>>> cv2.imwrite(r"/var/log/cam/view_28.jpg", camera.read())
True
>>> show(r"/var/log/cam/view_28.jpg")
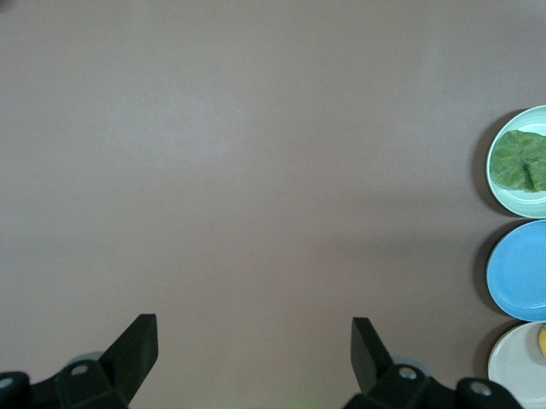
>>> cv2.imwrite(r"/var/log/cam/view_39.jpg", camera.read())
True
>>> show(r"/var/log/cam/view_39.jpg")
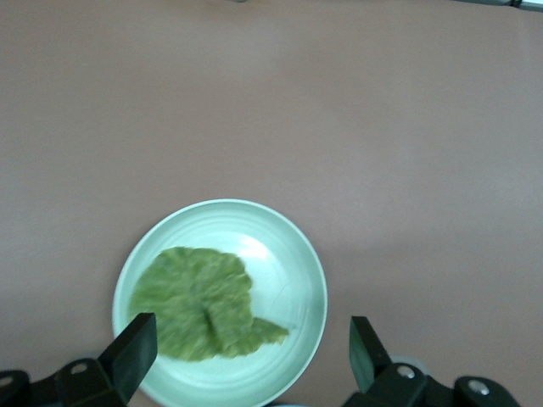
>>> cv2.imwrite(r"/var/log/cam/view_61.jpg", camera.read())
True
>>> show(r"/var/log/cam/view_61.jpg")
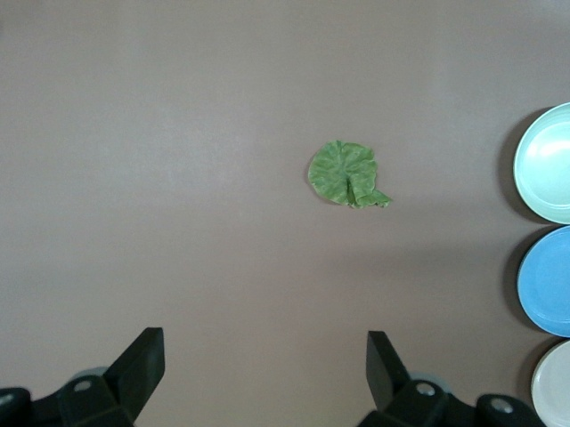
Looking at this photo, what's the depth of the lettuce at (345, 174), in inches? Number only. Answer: 23.1
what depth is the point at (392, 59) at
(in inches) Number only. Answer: 22.3
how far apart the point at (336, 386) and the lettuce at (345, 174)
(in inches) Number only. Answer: 15.4
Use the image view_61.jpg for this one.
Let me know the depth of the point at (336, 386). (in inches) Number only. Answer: 25.1
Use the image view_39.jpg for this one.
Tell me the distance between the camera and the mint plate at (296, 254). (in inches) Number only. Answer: 13.1
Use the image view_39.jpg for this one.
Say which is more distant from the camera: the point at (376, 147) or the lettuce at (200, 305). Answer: point at (376, 147)
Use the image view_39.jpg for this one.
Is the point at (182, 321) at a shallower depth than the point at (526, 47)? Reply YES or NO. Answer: YES
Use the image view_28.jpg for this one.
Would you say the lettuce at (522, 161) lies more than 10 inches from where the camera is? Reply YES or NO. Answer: YES
